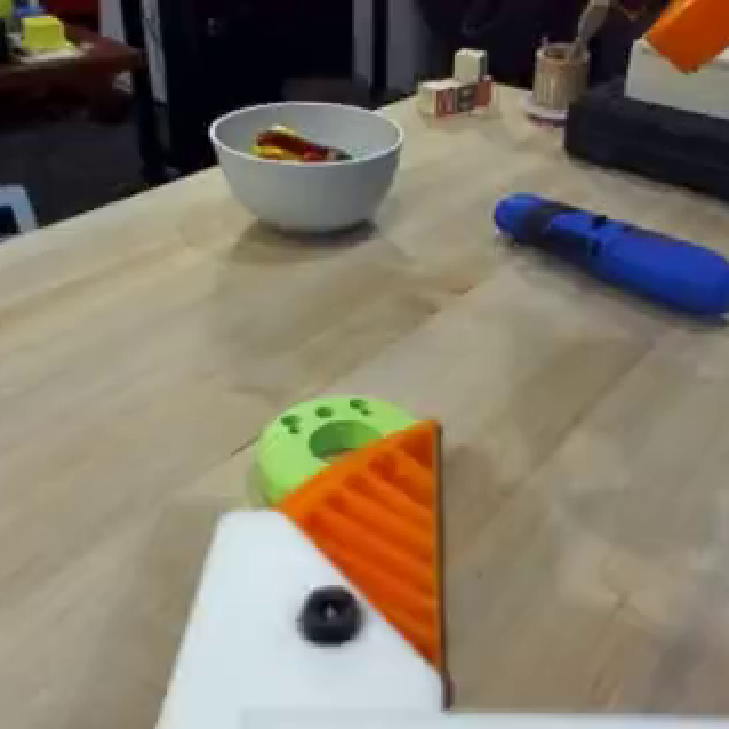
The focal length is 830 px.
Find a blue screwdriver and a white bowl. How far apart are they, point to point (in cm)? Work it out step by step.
Blue screwdriver: pixel (652, 263), depth ≈ 58.8 cm
White bowl: pixel (300, 195), depth ≈ 61.4 cm
Difference across the image ≈ 25.9 cm
Depth difference = 61.4 - 58.8 = 2.6 cm
Distance = sqrt(difference across the image^2 + depth difference^2) = sqrt(25.9^2 + 2.6^2) = 26.0 cm
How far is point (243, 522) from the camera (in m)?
0.151
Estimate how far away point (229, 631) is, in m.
0.129
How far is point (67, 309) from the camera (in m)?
0.556
